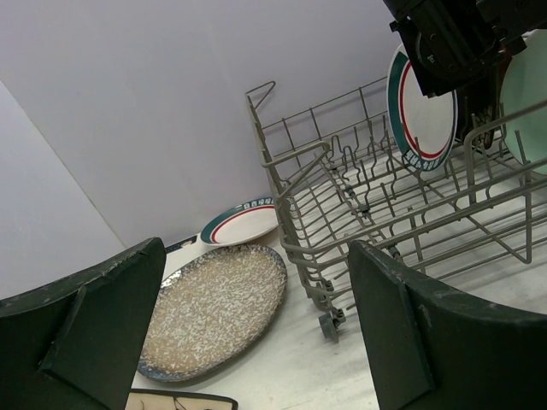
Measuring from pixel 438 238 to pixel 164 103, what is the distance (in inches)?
21.41

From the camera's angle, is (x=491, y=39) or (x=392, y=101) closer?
(x=491, y=39)

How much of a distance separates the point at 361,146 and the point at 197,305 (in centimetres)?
48.1

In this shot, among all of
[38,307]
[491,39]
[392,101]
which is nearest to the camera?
[38,307]

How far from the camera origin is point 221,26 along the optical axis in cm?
61.4

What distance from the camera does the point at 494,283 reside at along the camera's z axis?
381 mm

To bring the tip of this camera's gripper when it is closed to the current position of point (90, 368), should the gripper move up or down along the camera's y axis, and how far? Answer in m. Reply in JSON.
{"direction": "down", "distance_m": 0.026}

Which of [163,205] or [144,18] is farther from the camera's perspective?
[163,205]

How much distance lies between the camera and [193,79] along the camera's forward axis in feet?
2.126

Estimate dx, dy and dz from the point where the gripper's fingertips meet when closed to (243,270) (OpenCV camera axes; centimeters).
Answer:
(-3.6, 9.2, 43.6)

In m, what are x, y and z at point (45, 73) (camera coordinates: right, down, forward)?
(-0.407, -0.247, 0.610)

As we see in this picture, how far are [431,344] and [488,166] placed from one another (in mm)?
554

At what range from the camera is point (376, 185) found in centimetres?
62.9

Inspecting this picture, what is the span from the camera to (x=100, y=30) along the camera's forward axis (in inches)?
23.29

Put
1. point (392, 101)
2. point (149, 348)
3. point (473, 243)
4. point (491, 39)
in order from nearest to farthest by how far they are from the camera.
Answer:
point (491, 39) < point (473, 243) < point (149, 348) < point (392, 101)

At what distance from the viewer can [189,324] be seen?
1.712ft

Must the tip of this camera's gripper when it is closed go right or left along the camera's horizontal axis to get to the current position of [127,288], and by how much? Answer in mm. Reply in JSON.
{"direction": "left", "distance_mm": 41}

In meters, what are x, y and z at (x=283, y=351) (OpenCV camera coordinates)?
(0.020, 0.179, 0.418)

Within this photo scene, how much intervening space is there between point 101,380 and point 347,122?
27.83 inches

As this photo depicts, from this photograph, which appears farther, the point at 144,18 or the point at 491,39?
the point at 144,18

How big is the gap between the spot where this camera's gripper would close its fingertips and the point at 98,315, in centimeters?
7.1

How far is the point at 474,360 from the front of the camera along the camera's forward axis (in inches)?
2.26

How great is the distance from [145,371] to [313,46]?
0.625m

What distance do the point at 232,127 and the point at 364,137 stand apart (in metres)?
0.291

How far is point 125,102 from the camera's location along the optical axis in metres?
0.650

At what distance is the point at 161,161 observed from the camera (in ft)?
2.336

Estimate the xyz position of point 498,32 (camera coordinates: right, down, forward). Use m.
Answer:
(0.157, -0.119, 0.224)
